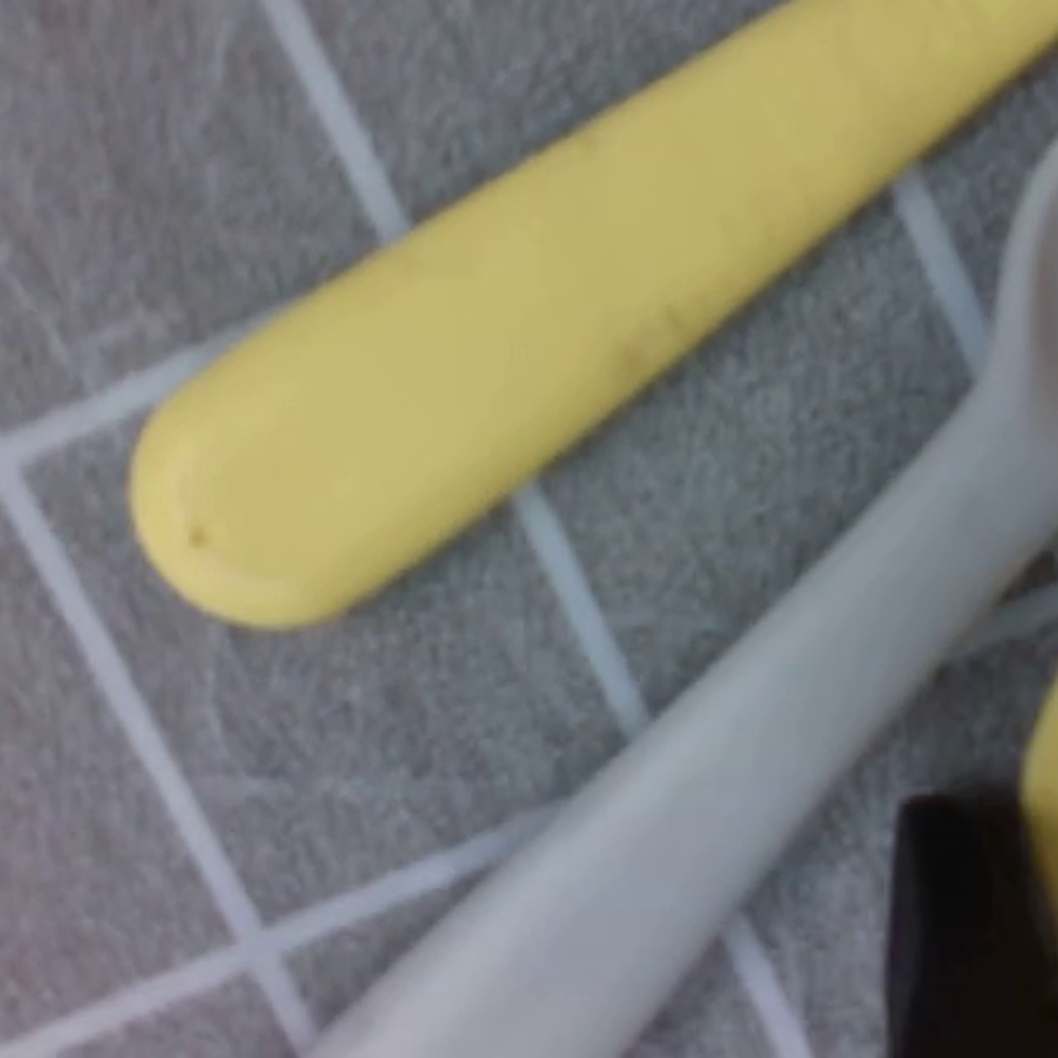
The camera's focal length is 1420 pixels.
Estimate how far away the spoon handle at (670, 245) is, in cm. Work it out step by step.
Physical size ≈ 1.8 cm
Edges: (585, 128), (725, 320)
Size in the image = √((725 - 585)² + (320 - 128)²) = 238 px
Distance = focal length × physical size / size in the image = 1420 × 1.8 / 238 = 10.7 cm
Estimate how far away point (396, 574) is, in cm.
11.8
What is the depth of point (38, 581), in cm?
11.9
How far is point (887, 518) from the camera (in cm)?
11.2
